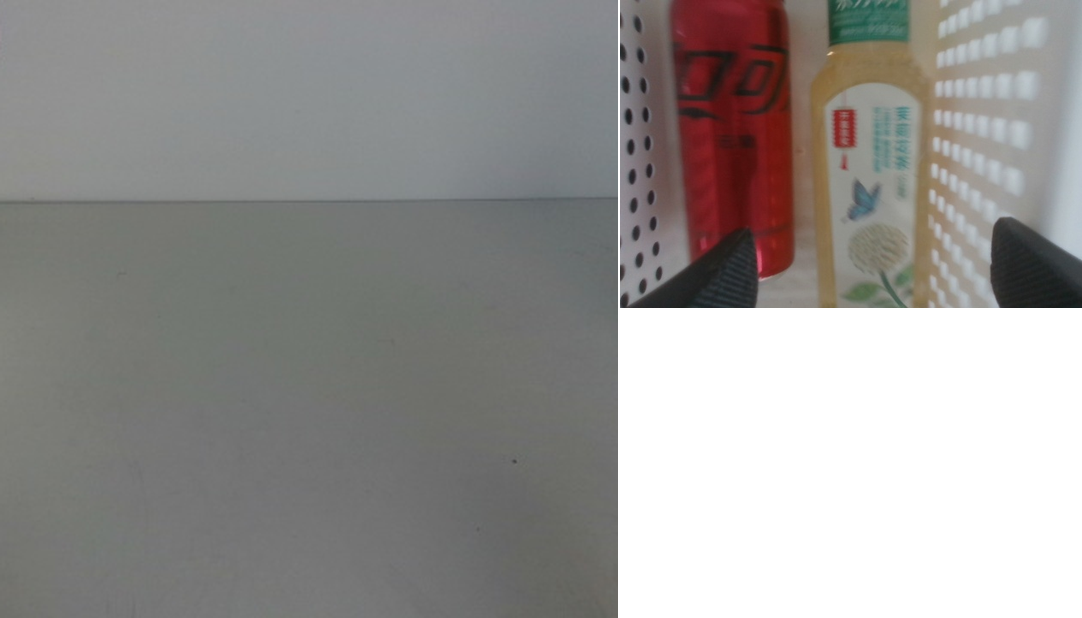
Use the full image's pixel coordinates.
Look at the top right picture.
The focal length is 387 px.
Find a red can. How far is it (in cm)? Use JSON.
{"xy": [732, 128], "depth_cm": 17.6}
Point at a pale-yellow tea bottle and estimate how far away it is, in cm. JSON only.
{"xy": [869, 172], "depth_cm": 19.2}
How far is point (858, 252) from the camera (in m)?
0.20
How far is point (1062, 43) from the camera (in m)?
0.25
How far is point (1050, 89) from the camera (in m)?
0.25
